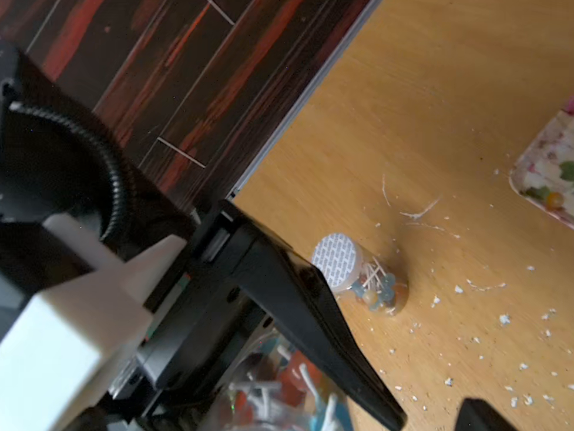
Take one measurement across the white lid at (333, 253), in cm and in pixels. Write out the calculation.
Real span ≈ 4.6 cm
Opposite edges: (322, 240), (351, 275)
Apparent span = sqrt((351 - 322)^2 + (275 - 240)^2) = 45 px
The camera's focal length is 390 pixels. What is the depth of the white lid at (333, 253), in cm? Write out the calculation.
Distance from the camera = focal length * real span / apparent span = 390 * 4.6 / 45 = 39.9 cm
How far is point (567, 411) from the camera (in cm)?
32.5
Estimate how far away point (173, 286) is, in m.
0.163
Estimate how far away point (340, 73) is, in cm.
68.1
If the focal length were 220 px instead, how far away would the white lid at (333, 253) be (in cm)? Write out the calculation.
Distance from the camera = focal length * real span / apparent span = 220 * 4.6 / 45 = 22.5 cm
